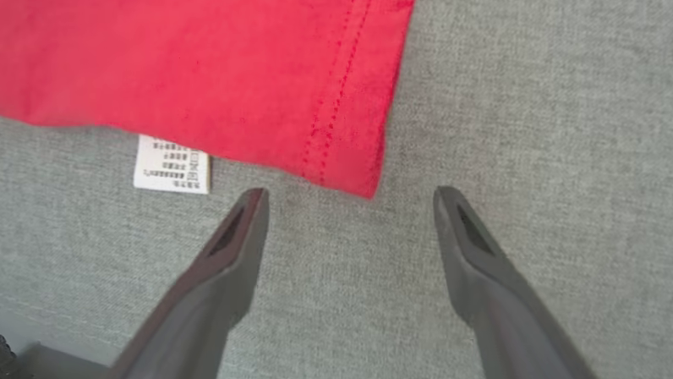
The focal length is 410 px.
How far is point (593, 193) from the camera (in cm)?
10.5
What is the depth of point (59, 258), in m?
0.132
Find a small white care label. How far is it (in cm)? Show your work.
Pixel: (172, 166)
Opposite edges: (170, 190), (175, 143)
Size in the image = sqrt((175 - 170)^2 + (190 - 143)^2) = 47 px
Real size: about 1.4 cm
Depth = focal length * real size / size in the image = 410 * 1.4 / 47 = 12.2 cm
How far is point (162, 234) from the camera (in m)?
0.125
